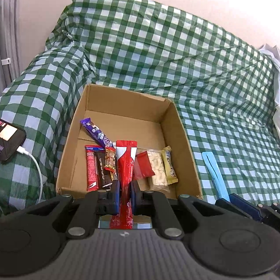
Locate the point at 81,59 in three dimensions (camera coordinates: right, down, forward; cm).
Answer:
(-22.4, -32.2, 55.9)

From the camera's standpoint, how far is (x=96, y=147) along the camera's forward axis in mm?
425

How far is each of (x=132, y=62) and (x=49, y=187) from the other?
1.956ft

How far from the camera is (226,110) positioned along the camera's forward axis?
829 millimetres

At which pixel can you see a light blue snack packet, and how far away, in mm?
(215, 173), 528 mm

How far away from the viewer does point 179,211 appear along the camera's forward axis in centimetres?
8.8

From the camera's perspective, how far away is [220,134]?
692mm

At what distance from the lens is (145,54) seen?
25.50 inches

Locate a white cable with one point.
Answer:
(40, 172)

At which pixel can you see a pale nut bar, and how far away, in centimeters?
(157, 171), 40.4 centimeters

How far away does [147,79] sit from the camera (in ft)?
2.306

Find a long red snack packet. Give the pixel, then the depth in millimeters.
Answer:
(125, 160), 162 millimeters

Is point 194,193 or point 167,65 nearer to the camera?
point 194,193

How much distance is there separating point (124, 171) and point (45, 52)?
591mm

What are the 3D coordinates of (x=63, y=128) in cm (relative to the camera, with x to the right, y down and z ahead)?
(-22.3, -3.4, 44.5)

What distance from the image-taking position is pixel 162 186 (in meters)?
0.383

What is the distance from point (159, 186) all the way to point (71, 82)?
406mm

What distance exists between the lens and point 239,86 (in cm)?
77.1

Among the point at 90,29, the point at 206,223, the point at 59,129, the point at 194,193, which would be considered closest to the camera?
the point at 206,223

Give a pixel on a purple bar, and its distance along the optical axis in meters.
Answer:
(97,132), 0.427 meters

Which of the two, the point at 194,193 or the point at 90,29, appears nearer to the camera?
the point at 194,193

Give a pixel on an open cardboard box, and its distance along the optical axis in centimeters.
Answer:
(183,138), 42.2 centimeters

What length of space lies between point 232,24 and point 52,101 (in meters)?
1.019
